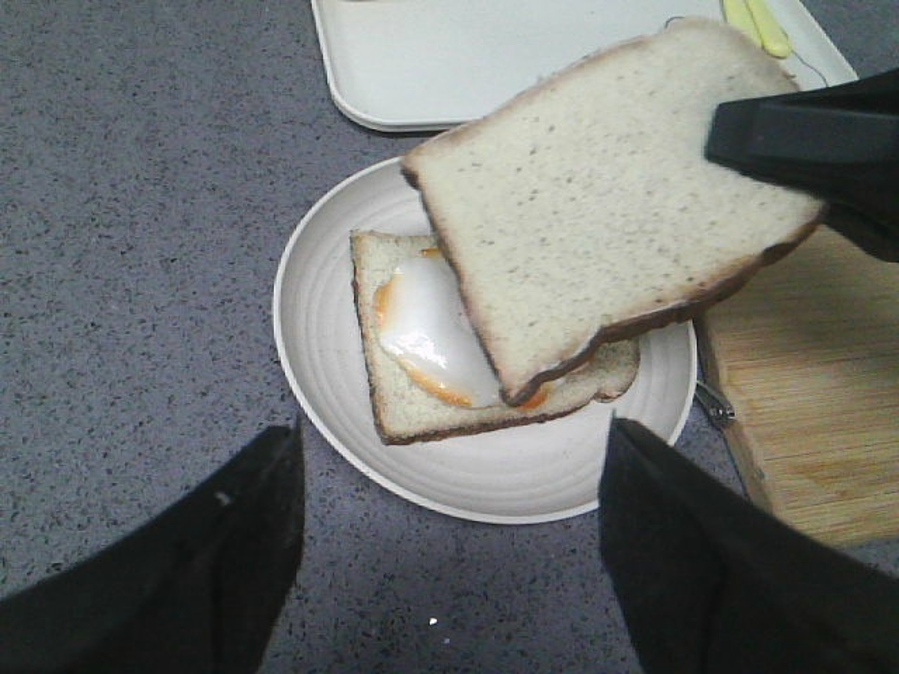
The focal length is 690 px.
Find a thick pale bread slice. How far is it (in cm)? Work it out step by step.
Position in the image: (587, 228)
Edge pixels: (565, 70), (686, 317)
Apparent size = √((686 - 565)² + (317 - 70)²) = 275 px
True size ≈ 10.4 cm
Distance = focal length × true size / apparent size = 690 × 10.4 / 275 = 26.1 cm
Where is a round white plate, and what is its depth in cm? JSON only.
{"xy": [526, 473], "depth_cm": 30.3}
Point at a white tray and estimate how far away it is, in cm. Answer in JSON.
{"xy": [410, 63], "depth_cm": 44.2}
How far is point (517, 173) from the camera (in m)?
0.254
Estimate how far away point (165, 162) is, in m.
0.365
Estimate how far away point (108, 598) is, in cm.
6.6
